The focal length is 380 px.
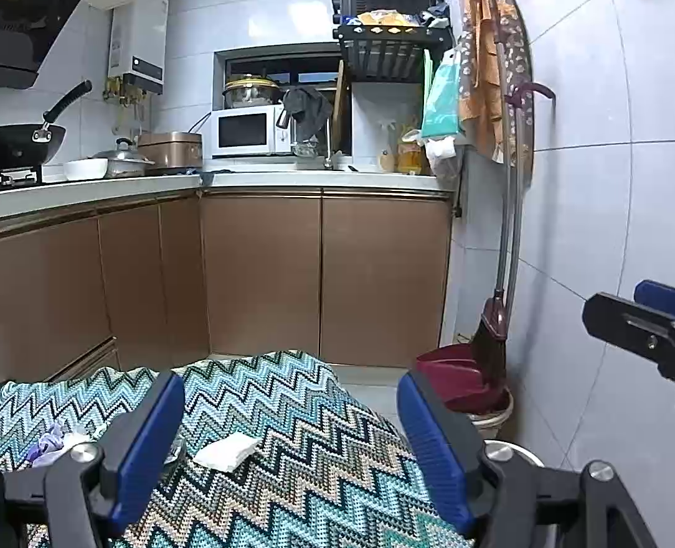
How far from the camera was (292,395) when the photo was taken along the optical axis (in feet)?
1.902

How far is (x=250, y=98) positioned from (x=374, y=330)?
4.307ft

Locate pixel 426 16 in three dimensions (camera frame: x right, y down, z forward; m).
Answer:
(0.343, -0.906, 1.110)

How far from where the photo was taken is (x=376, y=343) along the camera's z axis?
1.434 metres

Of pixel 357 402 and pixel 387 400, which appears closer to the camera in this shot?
pixel 357 402

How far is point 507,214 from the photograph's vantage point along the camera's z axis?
0.816 meters

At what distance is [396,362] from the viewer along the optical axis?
1.451 meters

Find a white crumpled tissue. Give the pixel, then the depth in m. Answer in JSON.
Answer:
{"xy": [229, 451], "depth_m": 0.409}

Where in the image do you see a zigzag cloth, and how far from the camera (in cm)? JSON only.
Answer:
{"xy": [297, 509], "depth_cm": 35.3}

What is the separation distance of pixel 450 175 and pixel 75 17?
163.6 centimetres

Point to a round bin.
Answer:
(523, 448)

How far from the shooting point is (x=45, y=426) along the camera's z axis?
40.3cm

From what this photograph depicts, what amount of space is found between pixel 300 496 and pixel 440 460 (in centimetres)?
36.0

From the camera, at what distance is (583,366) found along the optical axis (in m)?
0.633

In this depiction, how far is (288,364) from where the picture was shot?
0.676 m

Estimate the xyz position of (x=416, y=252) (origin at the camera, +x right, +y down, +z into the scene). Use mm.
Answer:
(279, -74, 1335)

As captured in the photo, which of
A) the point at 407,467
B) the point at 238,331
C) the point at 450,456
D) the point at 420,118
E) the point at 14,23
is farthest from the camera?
the point at 420,118

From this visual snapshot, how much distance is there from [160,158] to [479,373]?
5.053 ft

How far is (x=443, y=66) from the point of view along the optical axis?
1.047 meters

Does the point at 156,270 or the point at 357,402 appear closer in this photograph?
the point at 357,402
